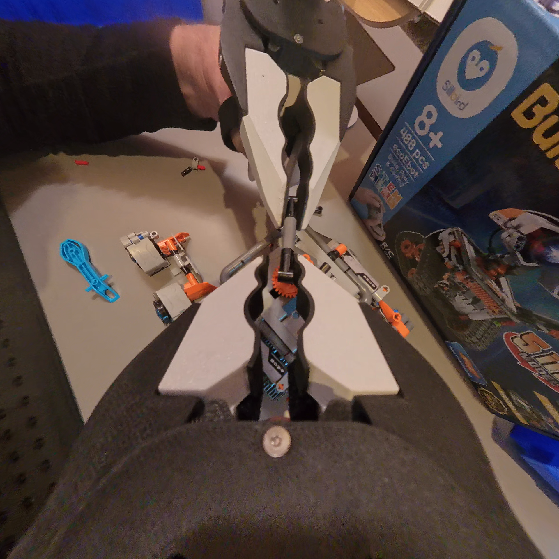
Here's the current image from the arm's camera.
The spot at <364, 117> is at a depth of 0.370 meters.
From the look of it, the tiny red pin near <81, 162> is 0.318 meters from the camera.
The camera is separated from the large printed toy box near <472, 193> by 0.174 meters.
The z-distance from the camera to the pale beige table near <100, 339> is 0.272 meters.
